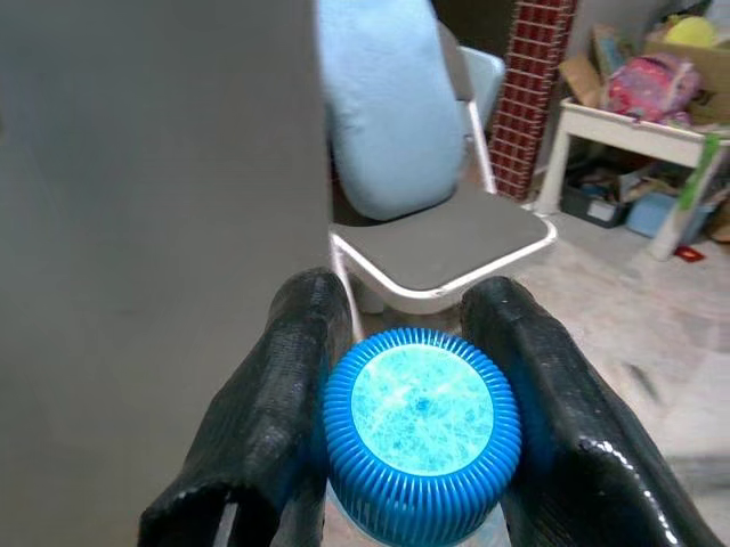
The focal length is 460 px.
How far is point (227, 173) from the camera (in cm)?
37.7
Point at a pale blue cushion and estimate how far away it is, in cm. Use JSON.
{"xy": [394, 114], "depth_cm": 86.9}
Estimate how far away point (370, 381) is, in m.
0.073
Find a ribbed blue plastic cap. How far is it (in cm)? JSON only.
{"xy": [422, 421], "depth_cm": 6.8}
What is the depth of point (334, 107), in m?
0.824
